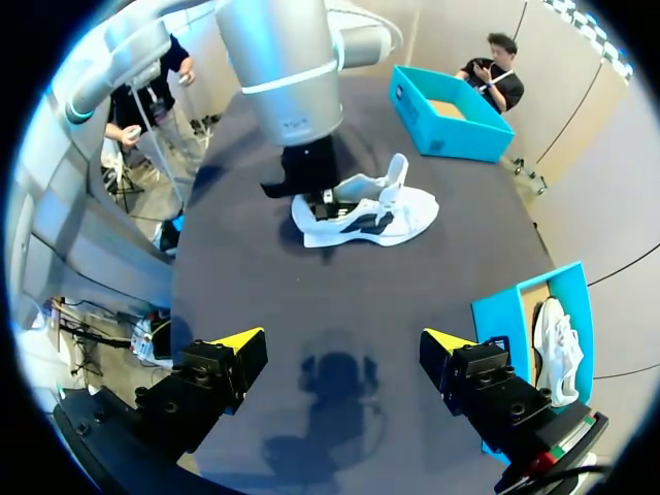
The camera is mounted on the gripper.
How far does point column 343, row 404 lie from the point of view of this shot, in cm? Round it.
31 centimetres
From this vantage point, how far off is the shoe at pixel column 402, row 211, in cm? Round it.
38 centimetres
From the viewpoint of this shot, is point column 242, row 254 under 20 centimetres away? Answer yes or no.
no
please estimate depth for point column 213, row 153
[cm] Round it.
53 centimetres
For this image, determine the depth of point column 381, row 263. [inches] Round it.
16 inches
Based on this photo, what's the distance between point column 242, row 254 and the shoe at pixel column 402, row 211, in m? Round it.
0.33 metres
